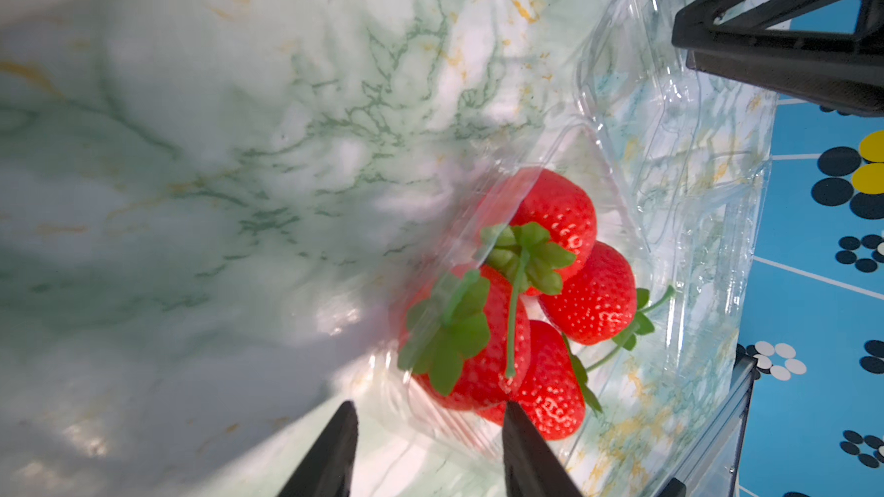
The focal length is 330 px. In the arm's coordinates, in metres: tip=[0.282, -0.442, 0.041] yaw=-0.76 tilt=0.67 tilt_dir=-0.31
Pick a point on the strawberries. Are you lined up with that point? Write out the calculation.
Strawberries: pixel (550, 312)
Spot straight below the gripper: (383, 380)
Gap right in the picture ~ 0.063 m
Gap up in the picture ~ 0.014 m
Picture right, in the arm's axes = (cos(yaw), sin(yaw)) = (cos(-0.76), sin(-0.76)) = (0.725, -0.689)
Picture up, in the arm's axes = (-sin(yaw), cos(yaw)) = (0.689, 0.725)
Move = gap right * picture right + gap up * picture up = 0.063 * (0.725, -0.689) + 0.014 * (0.689, 0.725) = (0.055, -0.033) m
Goal = tip + move = (0.282, -0.442) + (0.055, -0.033) = (0.337, -0.475) m
Distance to move = sqrt(0.055**2 + (-0.033)**2) = 0.064 m
Lined up (within 0.02 m)? 0.064 >= 0.02, so no
